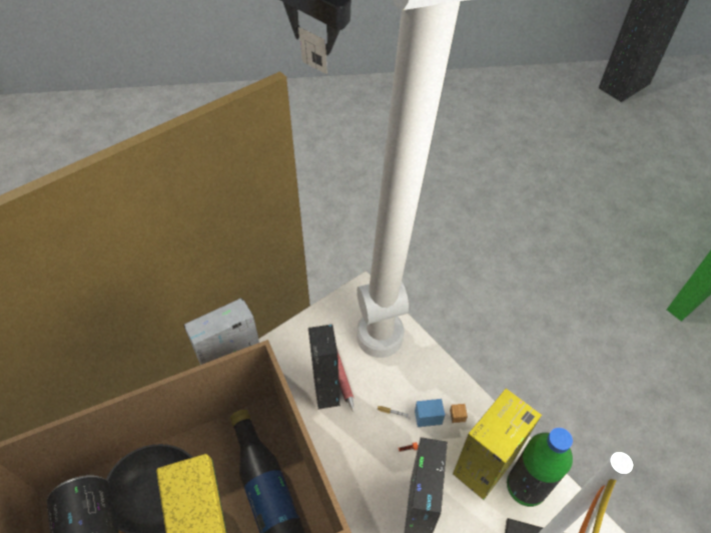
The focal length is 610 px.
Is it the case that the box at pixel (426, 491) is closer to the camera than the cube at pixel (458, 413)?

yes

The card at pixel (312, 50) is how far from the camera?

1081 mm

Need depth of the bottle at pixel (540, 467) from the camera.

823 mm

Measure how far the cube at pixel (458, 413) and the bottle at pixel (540, 467) are from each other.

197 mm

Now find how far the box at pixel (426, 491) is from the card at pixel (312, 50).

750 mm

